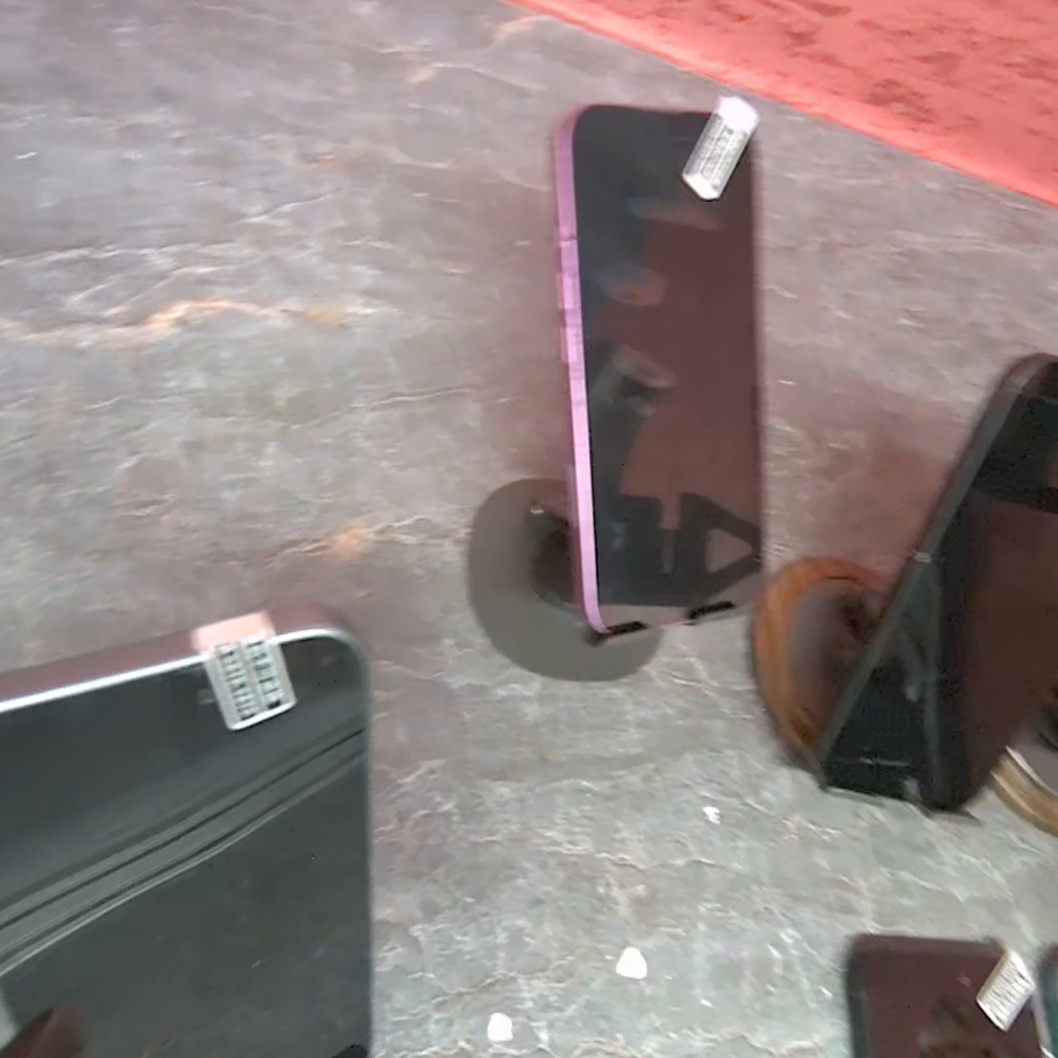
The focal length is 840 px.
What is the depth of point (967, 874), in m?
0.325
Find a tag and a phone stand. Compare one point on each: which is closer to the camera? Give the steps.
Tag: pixel (730, 126), depth ≈ 25.6 cm
Phone stand: pixel (516, 559), depth ≈ 32.7 cm
Compare the depths: 25.6 < 32.7
Closer: tag
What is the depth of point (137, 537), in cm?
28.9
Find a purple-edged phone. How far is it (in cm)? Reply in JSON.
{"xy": [656, 250], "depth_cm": 25.0}
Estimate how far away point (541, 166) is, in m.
0.429
